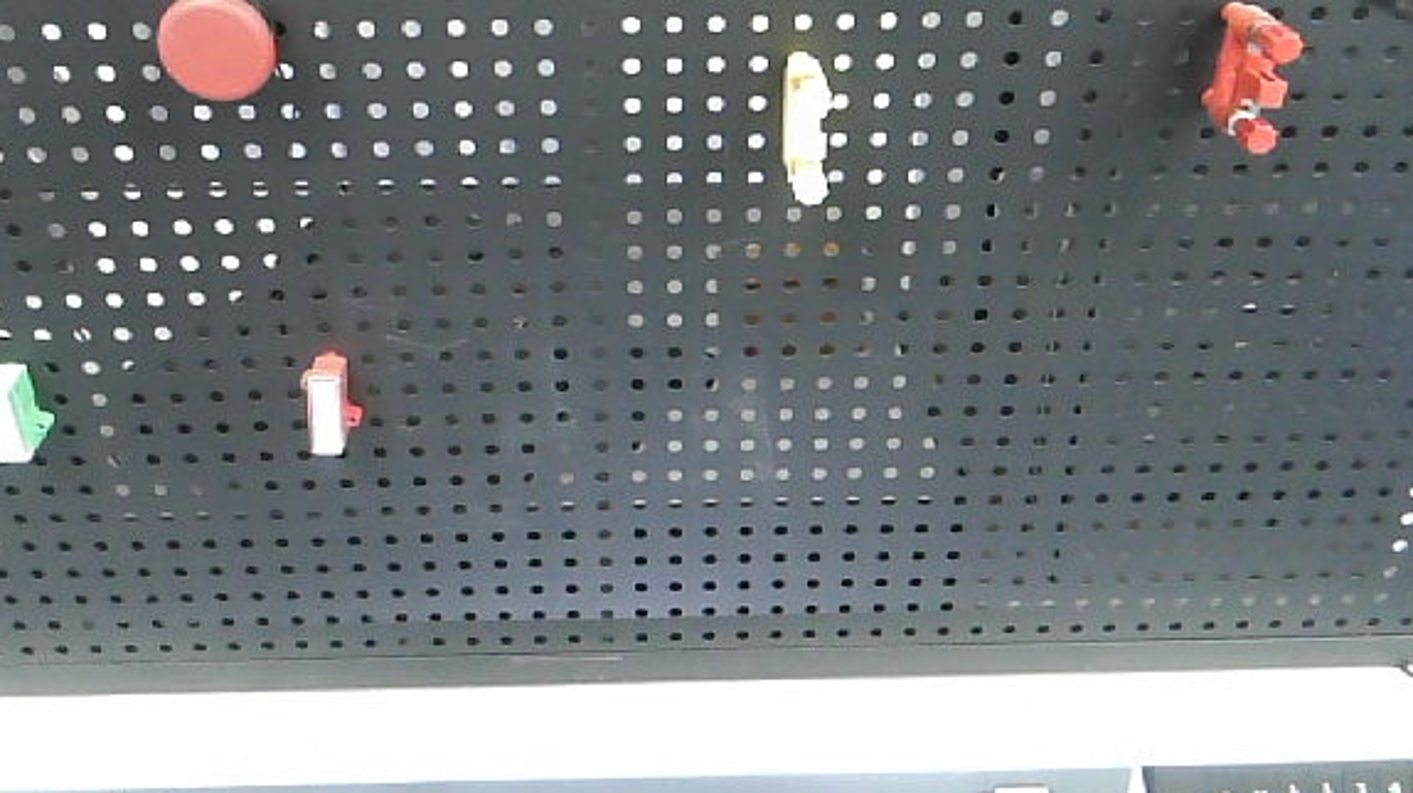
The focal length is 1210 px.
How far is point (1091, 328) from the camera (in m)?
0.505
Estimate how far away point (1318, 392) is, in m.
0.520
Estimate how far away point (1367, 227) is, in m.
0.487
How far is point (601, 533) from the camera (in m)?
0.544
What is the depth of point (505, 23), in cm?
43.8
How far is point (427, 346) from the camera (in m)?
0.498
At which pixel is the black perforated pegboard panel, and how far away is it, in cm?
(419, 168), 46.2 cm
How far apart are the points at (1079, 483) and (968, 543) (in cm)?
5.7
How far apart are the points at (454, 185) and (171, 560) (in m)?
0.231
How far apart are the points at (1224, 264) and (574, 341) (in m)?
0.269
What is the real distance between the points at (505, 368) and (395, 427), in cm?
5.7
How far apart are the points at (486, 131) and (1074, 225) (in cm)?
23.4
